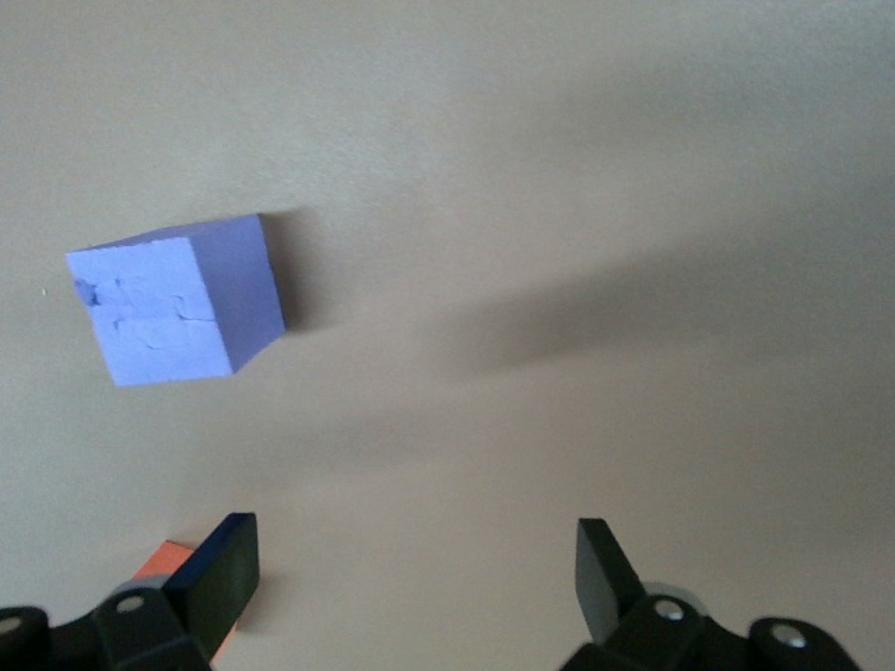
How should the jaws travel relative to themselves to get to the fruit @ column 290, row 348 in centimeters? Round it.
The camera can't see the fruit from here.
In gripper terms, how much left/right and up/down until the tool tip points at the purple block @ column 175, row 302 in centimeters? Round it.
Roughly 11 cm to the left and 7 cm up.
